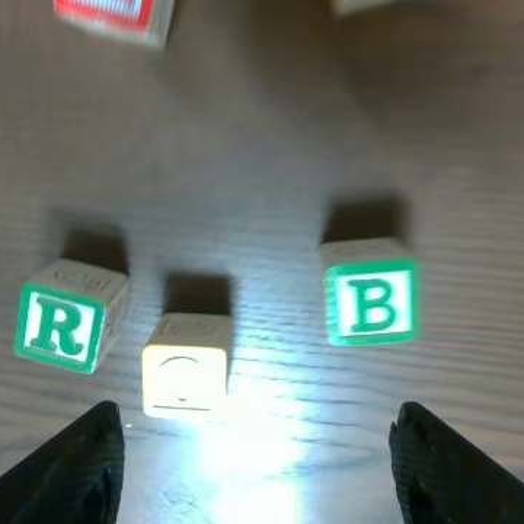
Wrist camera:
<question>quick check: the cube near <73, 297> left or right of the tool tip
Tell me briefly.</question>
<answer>The answer is left.</answer>
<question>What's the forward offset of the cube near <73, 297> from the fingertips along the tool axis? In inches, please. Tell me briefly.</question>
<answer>The cube near <73, 297> is 2.8 in ahead.</answer>
